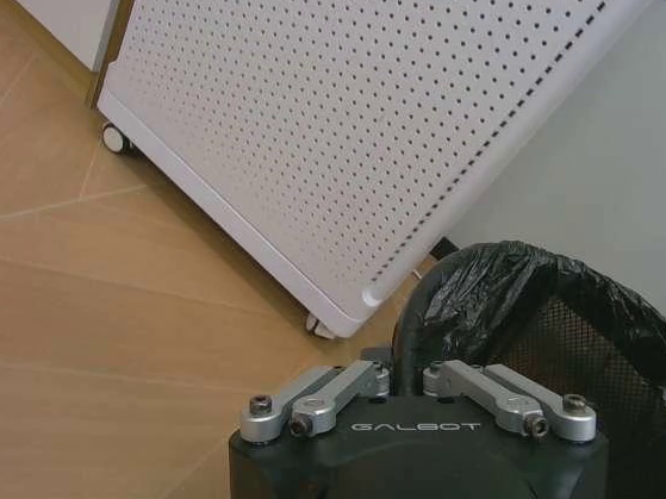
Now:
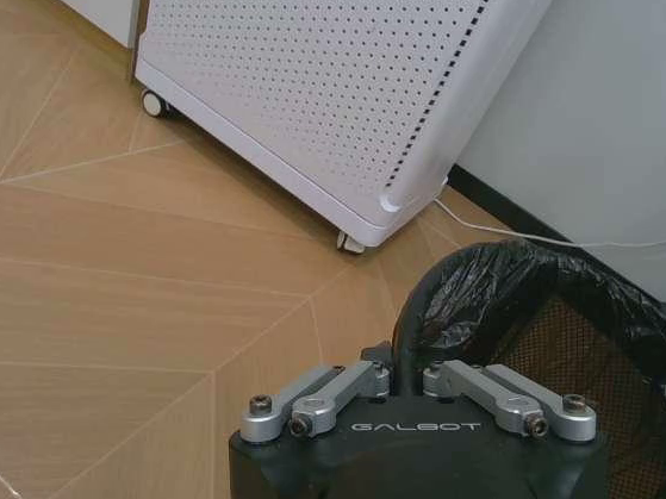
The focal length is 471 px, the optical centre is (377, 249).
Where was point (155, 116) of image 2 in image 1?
[115, 152]
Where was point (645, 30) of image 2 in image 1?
[642, 131]
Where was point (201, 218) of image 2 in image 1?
[157, 289]
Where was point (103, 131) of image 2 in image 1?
[50, 169]
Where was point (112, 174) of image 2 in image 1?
[55, 228]
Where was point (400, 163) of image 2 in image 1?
[391, 260]
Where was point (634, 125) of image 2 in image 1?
[619, 221]
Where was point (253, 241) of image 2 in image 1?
[214, 320]
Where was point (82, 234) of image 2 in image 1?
[7, 312]
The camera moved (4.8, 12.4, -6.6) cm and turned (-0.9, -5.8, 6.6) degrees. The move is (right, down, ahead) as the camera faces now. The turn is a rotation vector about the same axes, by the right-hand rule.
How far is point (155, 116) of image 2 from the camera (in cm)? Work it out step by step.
In image 1: (115, 152)
Lens distortion: small
Corrected for the turn = (115, 152) rotated by (0.9, 5.8, -6.6) degrees = (164, 176)
Disparity in y = 176 - 116 = 60 px
Pixels from centre = 176 - 249 = -73 px
Depth = (focal length × move down - pixels from centre × move ahead) / disparity = (471 × 12.4 - (-73) × (-6.6)) / 60 = (5840.4 - 481.8) / 60 = 5358.6 / 60 = 89.3 cm
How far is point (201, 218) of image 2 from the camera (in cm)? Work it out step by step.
In image 1: (157, 289)
Lens distortion: small
Corrected for the turn = (157, 289) rotated by (0.9, 5.8, -6.6) degrees = (218, 301)
Disparity in y = 301 - 218 = 83 px
Pixels from centre = 301 - 249 = 52 px
Depth = (focal length × move down - pixels from centre × move ahead) / disparity = (471 × 12.4 - 52 × (-6.6)) / 83 = (5840.4 - (-343.2)) / 83 = 6183.6 / 83 = 74.5 cm
